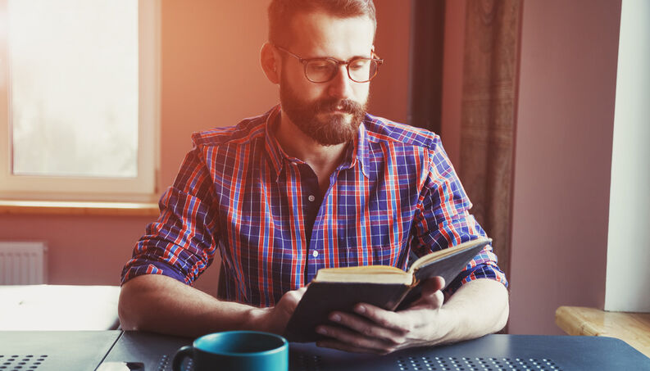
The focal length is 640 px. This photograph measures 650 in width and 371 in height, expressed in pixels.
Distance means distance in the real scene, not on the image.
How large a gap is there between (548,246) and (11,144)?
278cm

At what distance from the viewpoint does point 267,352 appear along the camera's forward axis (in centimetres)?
67

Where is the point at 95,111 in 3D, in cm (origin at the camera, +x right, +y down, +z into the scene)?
(-121, -39, 336)

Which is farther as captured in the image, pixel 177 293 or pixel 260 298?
pixel 260 298

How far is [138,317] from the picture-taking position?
113cm

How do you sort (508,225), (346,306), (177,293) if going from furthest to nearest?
(508,225) > (177,293) > (346,306)

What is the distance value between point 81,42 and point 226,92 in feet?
2.67

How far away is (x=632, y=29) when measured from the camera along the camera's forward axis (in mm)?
1522

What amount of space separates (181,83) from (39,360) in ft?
8.02

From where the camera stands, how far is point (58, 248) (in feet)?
10.6

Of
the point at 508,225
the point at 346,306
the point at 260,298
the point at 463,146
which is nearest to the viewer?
the point at 346,306

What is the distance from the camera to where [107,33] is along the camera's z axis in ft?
10.9

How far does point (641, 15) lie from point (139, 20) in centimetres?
250

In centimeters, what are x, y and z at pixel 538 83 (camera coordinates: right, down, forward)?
(60, -29, 179)

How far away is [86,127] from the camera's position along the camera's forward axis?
3371mm

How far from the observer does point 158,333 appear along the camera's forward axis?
1.07 m

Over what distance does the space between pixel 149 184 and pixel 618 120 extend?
97.6 inches

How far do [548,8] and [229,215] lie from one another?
3.48ft

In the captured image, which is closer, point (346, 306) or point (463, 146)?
point (346, 306)

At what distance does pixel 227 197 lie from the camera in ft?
4.69

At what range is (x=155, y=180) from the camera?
11.1 feet

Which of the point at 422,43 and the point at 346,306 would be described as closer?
the point at 346,306

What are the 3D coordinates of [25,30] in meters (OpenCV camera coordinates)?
(-1.54, -0.80, 3.28)
